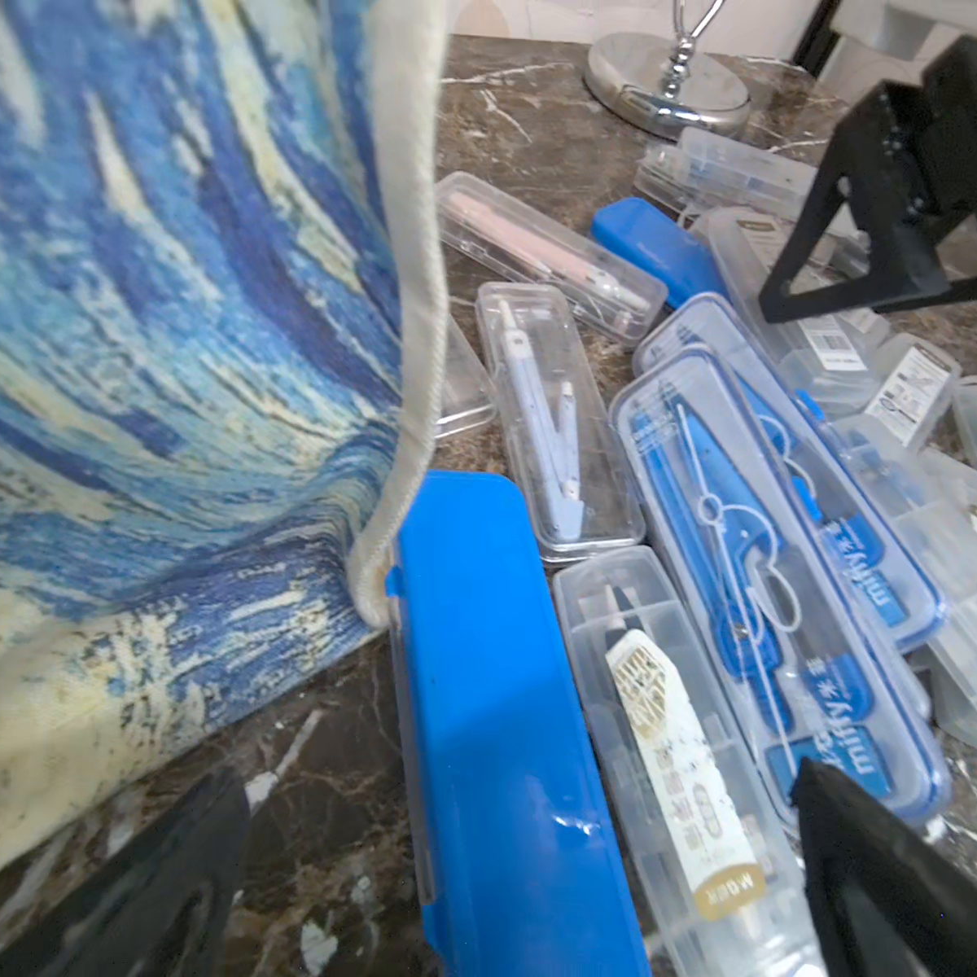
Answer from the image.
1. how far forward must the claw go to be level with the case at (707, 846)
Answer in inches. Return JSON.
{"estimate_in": 1.2}
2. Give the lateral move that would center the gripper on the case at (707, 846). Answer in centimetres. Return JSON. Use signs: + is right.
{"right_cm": 5.1}
